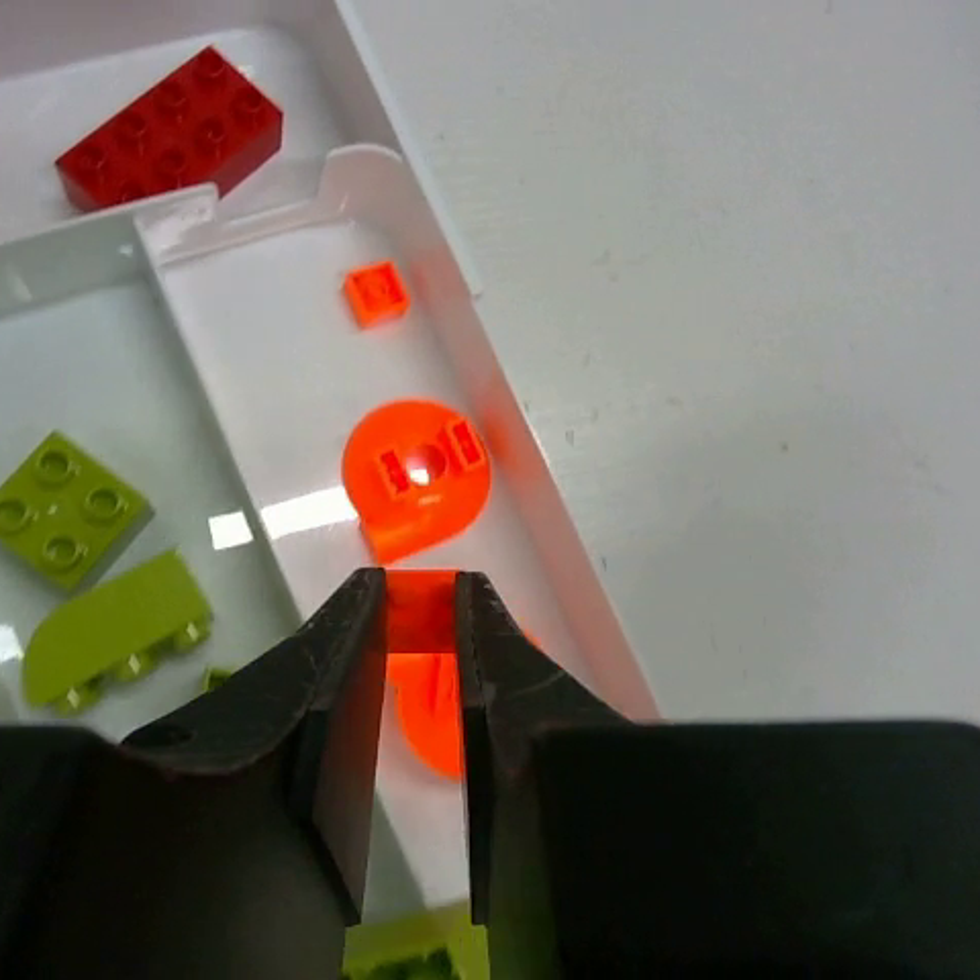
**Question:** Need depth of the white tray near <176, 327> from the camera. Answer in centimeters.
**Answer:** 22.3 cm.

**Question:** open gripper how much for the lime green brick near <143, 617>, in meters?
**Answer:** 0.025 m.

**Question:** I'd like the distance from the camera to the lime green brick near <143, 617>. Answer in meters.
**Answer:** 0.198 m.

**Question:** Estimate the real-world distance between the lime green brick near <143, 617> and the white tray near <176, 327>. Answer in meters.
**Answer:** 0.082 m.

